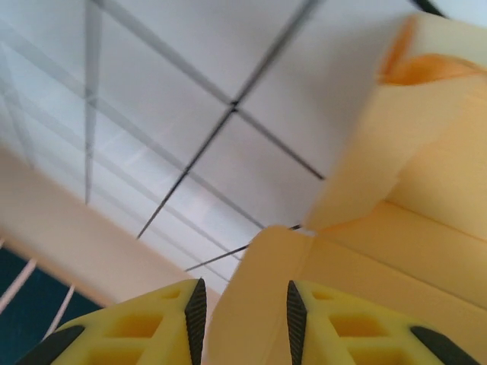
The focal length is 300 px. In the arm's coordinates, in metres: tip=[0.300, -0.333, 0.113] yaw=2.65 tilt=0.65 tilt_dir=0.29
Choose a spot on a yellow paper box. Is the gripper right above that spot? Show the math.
Yellow paper box: pixel (396, 220)
Spot straight below the gripper: (343, 111)
Offset right in the image ≈ 0.048 m
Offset up in the image ≈ -0.053 m
Image right, in the arm's axes = (cos(yaw), sin(yaw)) = (cos(2.65), sin(2.65)) = (-0.882, 0.472)
Image up, in the arm's axes = (-sin(yaw), cos(yaw)) = (-0.472, -0.882)
Move = offset right × image right + offset up × image up = 0.048 × (-0.882, 0.472) + (-0.053) × (-0.472, -0.882) = (-0.017, 0.069) m
New position = tip + move = (0.300, -0.333) + (-0.017, 0.069) = (0.283, -0.264) m
Distance to move = √((-0.017)² + 0.069²) = 0.071 m
Lined up (within 0.02 m)? 0.071 ≥ 0.02, so no
